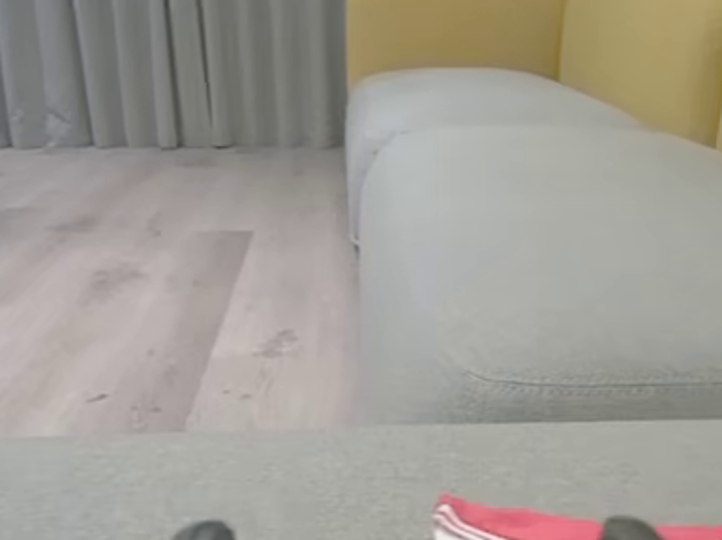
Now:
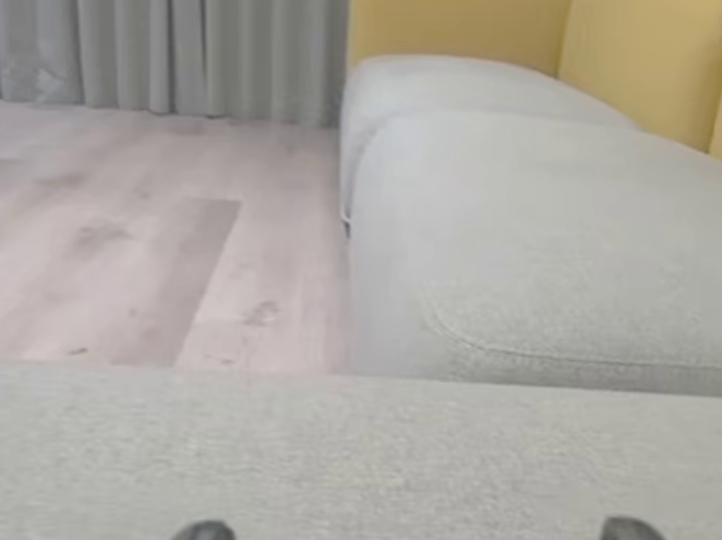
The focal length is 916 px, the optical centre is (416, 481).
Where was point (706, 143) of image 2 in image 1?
[711, 137]
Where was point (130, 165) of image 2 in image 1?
[140, 203]
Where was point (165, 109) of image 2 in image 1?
[173, 144]
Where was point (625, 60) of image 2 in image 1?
[624, 58]
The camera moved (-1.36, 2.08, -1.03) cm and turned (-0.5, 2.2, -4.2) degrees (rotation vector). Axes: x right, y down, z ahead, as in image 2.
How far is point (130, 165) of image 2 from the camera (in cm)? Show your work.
Same point in image 1: (140, 203)
Lens distortion: small
Without the rotation = (140, 203) rotated by (0.5, -2.2, 4.2) degrees = (122, 170)
Parallax in x = 122 - 130 = -8 px, too small to triangulate
Depth ≈ 256.4 cm
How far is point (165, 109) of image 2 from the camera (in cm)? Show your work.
Same point in image 1: (173, 144)
Lens distortion: small
Without the rotation = (173, 144) rotated by (0.5, -2.2, 4.2) degrees = (160, 113)
Parallax in x = 160 - 165 = -5 px, too small to triangulate
Depth ≈ 347.9 cm
